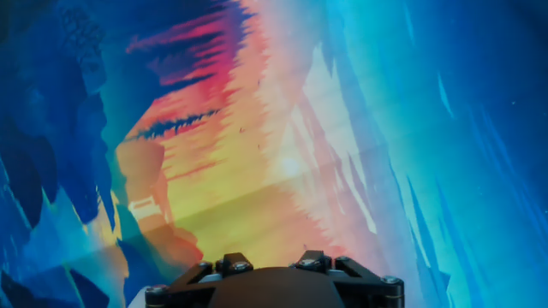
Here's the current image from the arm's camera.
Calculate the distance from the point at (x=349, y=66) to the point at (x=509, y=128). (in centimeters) 22.5
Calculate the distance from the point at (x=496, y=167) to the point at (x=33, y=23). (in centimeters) 57.3
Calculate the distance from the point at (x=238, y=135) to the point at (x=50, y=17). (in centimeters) 24.3
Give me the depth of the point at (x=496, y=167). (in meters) 0.494
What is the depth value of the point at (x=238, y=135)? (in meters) 0.450
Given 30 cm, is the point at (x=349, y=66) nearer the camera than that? no
